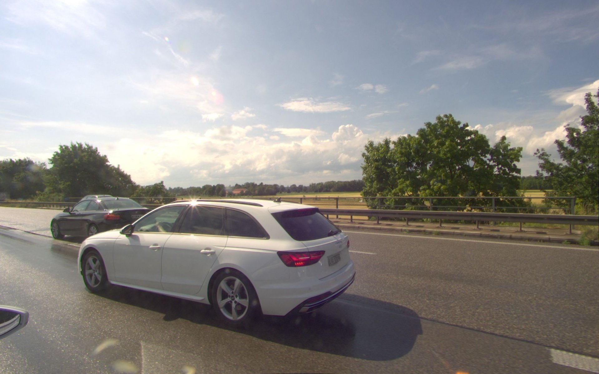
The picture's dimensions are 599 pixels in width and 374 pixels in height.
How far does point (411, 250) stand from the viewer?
26.6 feet

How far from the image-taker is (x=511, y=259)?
684 centimetres

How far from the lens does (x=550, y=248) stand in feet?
27.4

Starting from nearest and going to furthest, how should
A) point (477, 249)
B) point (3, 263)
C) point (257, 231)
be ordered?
point (257, 231) < point (3, 263) < point (477, 249)

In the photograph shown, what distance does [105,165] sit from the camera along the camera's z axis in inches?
1793

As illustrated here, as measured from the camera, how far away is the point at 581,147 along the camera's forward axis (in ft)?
50.8

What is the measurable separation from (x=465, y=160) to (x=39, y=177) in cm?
7044

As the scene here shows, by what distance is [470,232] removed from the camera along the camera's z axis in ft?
36.6

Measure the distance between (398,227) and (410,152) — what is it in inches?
293

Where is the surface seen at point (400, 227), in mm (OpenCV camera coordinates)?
(4152, 1404, 12666)

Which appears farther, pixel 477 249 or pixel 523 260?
pixel 477 249

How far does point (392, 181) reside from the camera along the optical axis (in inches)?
801

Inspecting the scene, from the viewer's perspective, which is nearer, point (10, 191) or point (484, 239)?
point (484, 239)

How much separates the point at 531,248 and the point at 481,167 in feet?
44.6

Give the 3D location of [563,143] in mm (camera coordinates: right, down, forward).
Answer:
(13539, -2411, 15706)

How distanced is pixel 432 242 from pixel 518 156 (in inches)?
540

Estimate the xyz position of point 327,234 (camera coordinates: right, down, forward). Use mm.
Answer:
(337, 497, 3794)

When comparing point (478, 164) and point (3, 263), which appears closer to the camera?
point (3, 263)

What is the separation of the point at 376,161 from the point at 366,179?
4.59ft

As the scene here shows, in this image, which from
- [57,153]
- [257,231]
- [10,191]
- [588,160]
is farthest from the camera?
[10,191]

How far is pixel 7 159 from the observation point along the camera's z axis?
206ft

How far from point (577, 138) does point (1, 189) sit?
282ft

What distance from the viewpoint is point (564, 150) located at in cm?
1566
